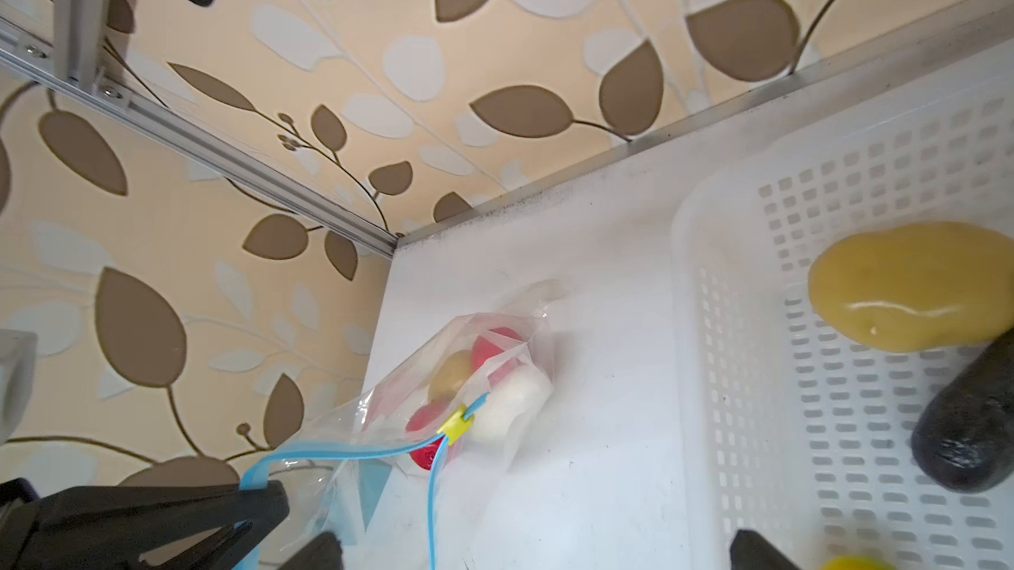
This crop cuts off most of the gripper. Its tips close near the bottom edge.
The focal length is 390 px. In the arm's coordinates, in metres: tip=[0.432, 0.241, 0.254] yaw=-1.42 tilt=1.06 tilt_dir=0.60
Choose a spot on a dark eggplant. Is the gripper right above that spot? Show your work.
Dark eggplant: at (984, 420)
Going straight down, the gripper lands at: (703, 540)
Offset right in the image ~ 0.123 m
Offset up in the image ~ 0.047 m
Image right, in the arm's axes = (cos(yaw), sin(yaw)) = (cos(-1.42), sin(-1.42)) = (0.150, -0.989)
Image up, in the arm's axes = (-sin(yaw), cos(yaw)) = (0.989, 0.150)
Move = offset right * image right + offset up * image up = 0.123 * (0.150, -0.989) + 0.047 * (0.989, 0.150) = (0.065, -0.115) m
Target = tip + move = (0.432, 0.241) + (0.065, -0.115) = (0.497, 0.126) m
Distance to move = sqrt(0.065**2 + (-0.115)**2) = 0.132 m
Lined up (within 0.02 m)? 0.132 >= 0.02, so no
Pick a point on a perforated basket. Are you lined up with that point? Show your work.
Perforated basket: at (802, 406)
Going straight down, the gripper lands at: (703, 540)
Offset right in the image ~ 0.052 m
Offset up in the image ~ 0.074 m
Image right, in the arm's axes = (cos(yaw), sin(yaw)) = (cos(-1.42), sin(-1.42)) = (0.150, -0.989)
Image up, in the arm's axes = (-sin(yaw), cos(yaw)) = (0.989, 0.150)
Move = offset right * image right + offset up * image up = 0.052 * (0.150, -0.989) + 0.074 * (0.989, 0.150) = (0.081, -0.040) m
Target = tip + move = (0.432, 0.241) + (0.081, -0.040) = (0.513, 0.201) m
Distance to move = sqrt(0.081**2 + (-0.040)**2) = 0.090 m
Lined up (within 0.02 m)? 0.090 >= 0.02, so no
